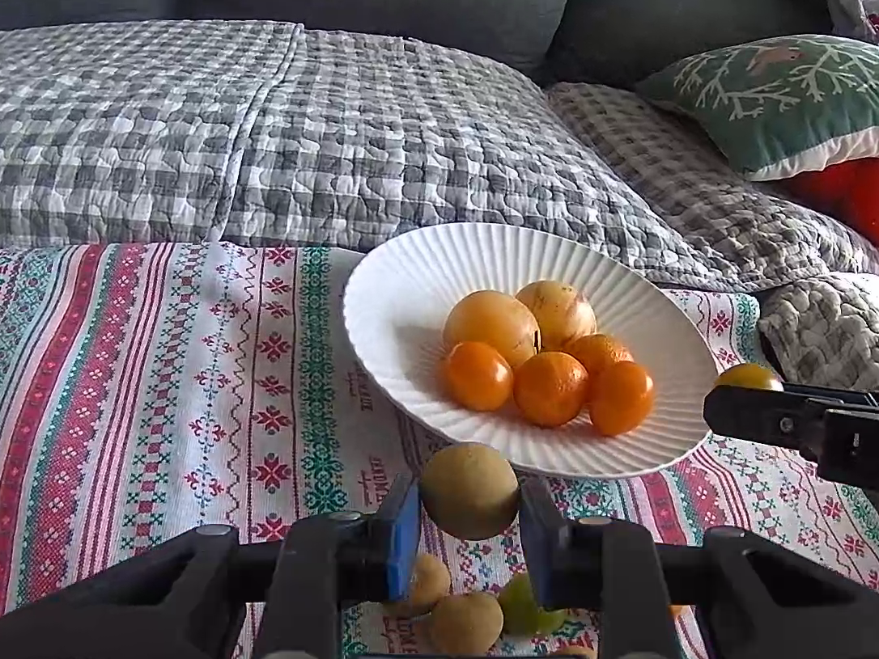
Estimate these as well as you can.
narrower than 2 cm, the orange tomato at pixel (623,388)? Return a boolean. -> False
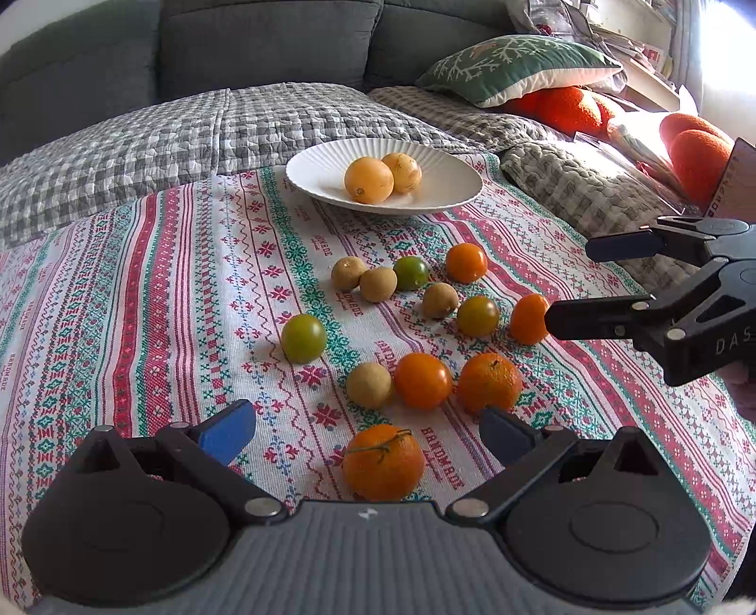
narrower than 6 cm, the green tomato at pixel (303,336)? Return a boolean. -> True
